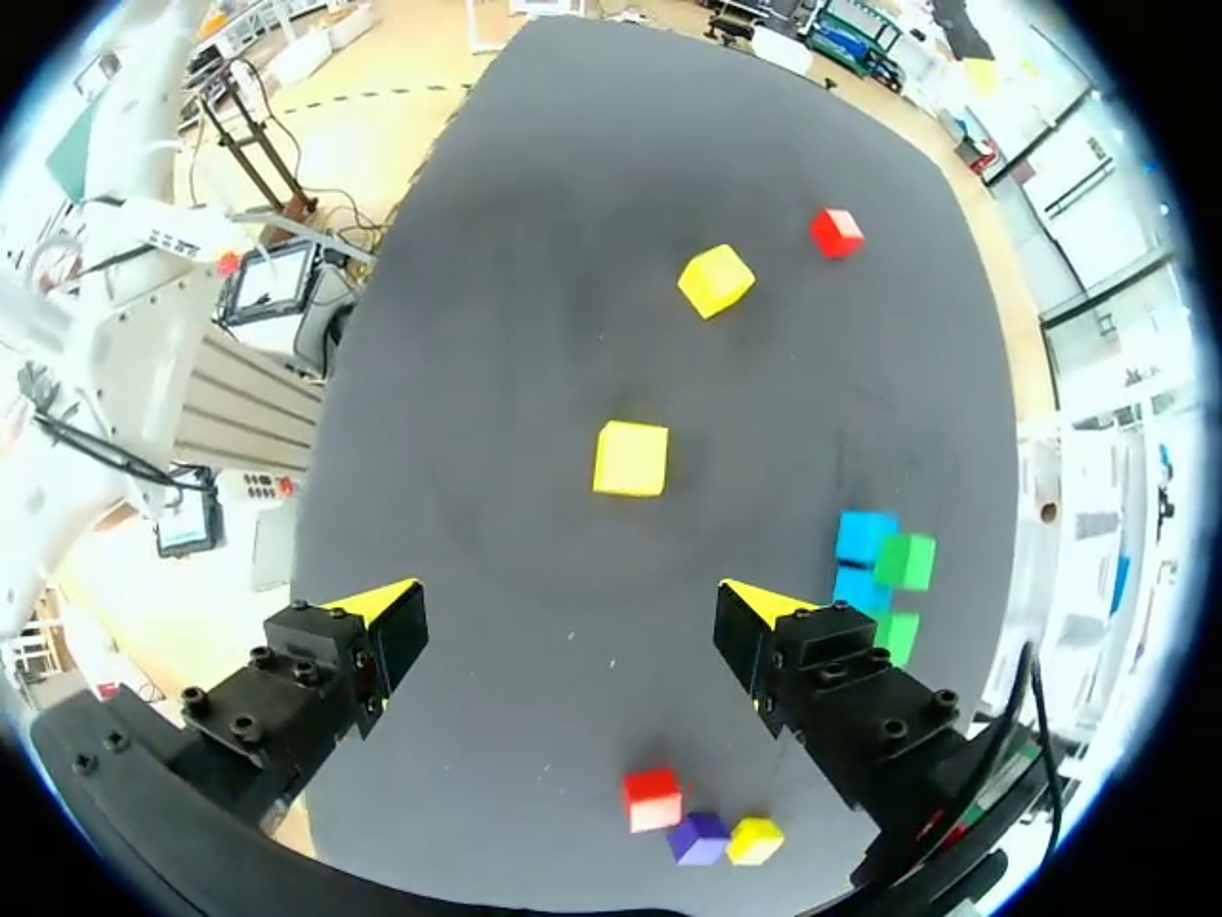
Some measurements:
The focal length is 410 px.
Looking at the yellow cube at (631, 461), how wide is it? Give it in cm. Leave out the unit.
3.3

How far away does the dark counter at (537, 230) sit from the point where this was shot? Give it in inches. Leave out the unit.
9.2

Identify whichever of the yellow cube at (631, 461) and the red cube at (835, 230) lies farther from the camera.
red cube

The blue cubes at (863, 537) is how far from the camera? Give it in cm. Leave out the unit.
20.0

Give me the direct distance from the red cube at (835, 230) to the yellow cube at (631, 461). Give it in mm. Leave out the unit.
250

